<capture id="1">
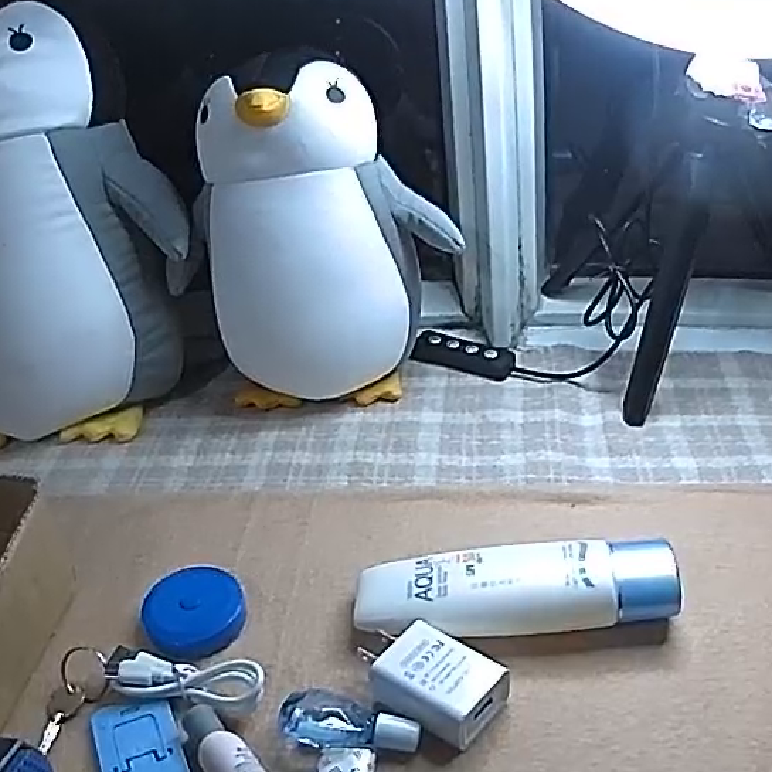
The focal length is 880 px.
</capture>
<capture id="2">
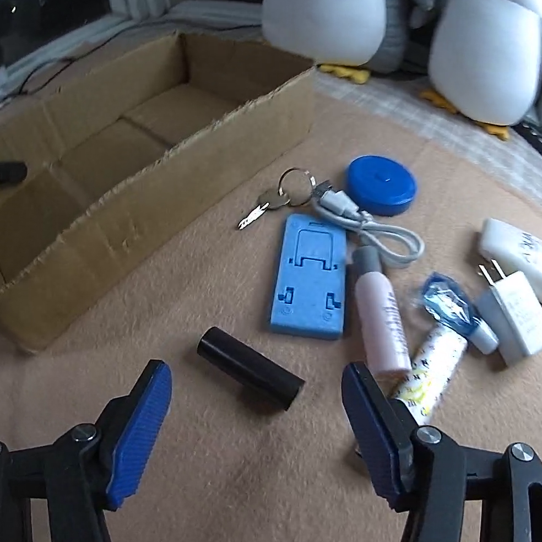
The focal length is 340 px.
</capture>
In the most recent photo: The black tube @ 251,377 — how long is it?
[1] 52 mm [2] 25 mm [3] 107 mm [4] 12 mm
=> 1
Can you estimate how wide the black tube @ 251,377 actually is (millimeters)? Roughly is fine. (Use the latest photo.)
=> 17 mm
